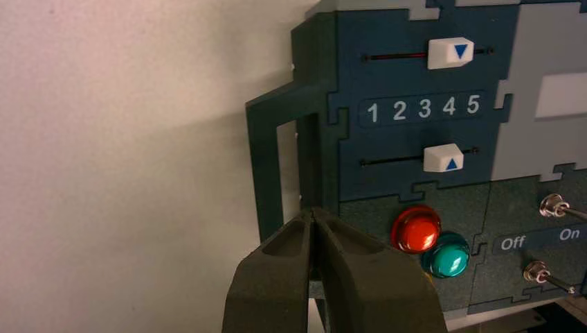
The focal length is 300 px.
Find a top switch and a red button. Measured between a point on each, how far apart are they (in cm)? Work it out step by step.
Top switch: pixel (554, 206), depth ≈ 19.7 cm
Red button: pixel (416, 227), depth ≈ 18.0 cm
Difference across the image ≈ 10.0 cm
Depth difference = 19.7 − 18.0 = 1.7 cm
Total distance = √(difference across the image² + depth difference²) = √(10.0² + 1.7²) = 10.1 cm
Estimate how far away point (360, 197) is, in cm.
17.6
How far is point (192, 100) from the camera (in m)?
0.184
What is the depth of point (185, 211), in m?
0.204
